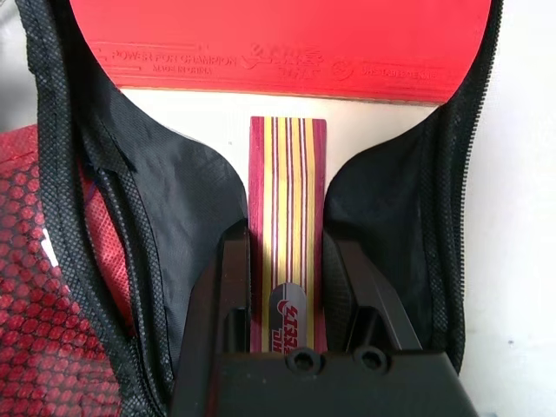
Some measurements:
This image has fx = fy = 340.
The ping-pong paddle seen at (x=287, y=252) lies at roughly five inches from the camera.
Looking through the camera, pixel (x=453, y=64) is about five inches away.
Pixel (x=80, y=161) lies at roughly five inches from the camera.
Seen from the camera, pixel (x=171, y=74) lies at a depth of five inches.
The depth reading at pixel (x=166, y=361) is five inches.
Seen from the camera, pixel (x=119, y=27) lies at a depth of four inches.
